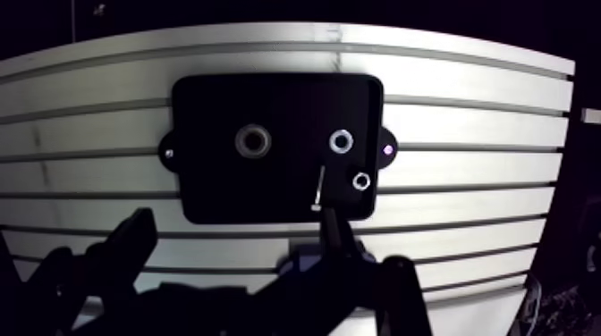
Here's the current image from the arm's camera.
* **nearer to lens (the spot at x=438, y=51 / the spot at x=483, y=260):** The spot at x=438, y=51.
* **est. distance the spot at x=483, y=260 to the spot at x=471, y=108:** 217 mm.
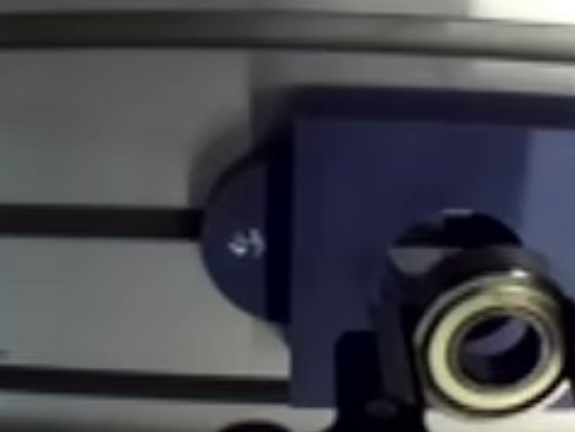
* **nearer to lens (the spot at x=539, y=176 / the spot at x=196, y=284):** The spot at x=539, y=176.
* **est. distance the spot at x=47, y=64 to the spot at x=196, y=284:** 68 mm.
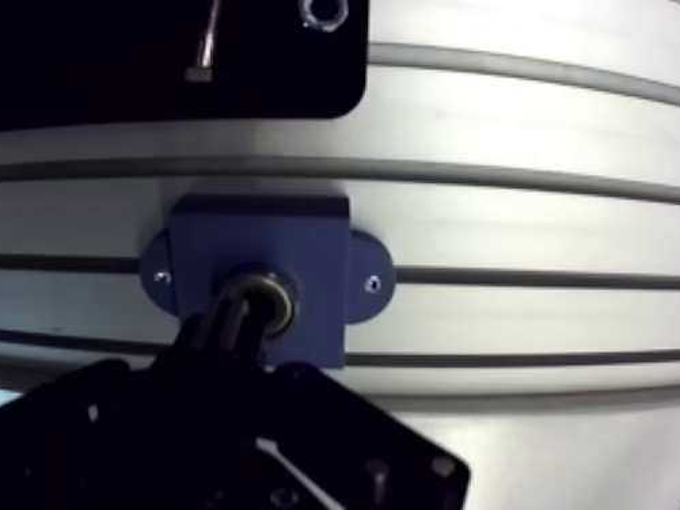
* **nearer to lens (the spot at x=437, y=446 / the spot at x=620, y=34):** The spot at x=437, y=446.
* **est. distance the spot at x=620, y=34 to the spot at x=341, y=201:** 148 mm.
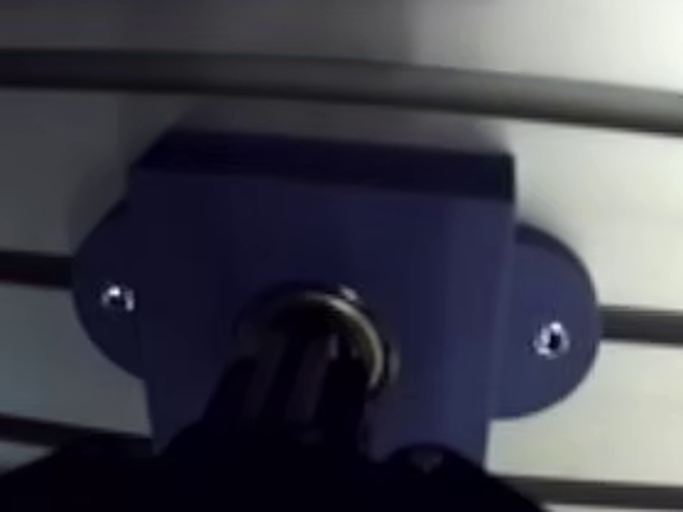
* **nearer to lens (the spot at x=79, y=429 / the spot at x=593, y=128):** The spot at x=593, y=128.
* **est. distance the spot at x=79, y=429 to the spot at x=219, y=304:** 84 mm.
